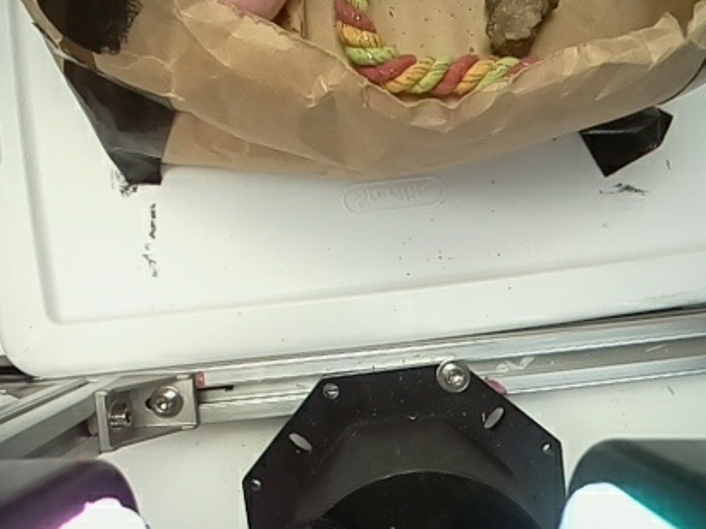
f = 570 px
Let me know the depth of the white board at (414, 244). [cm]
About 28.4 cm
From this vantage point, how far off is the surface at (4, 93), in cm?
About 28.2 cm
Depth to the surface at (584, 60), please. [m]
About 0.166 m
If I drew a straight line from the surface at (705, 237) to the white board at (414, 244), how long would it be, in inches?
About 5.8 in
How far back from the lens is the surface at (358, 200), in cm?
About 28.5 cm
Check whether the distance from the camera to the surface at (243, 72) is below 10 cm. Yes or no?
No
